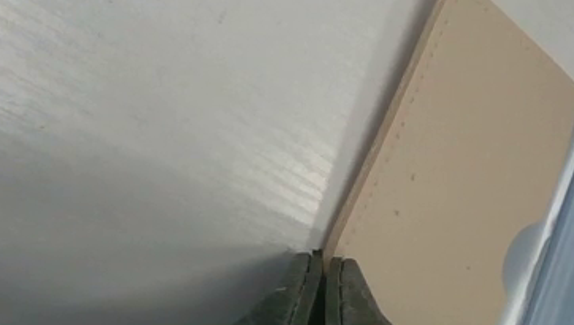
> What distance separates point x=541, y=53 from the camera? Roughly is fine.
186 mm
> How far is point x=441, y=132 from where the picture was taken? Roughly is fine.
168 mm
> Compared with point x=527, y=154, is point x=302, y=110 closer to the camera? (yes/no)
yes
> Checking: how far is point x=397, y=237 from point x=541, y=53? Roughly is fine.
69 mm
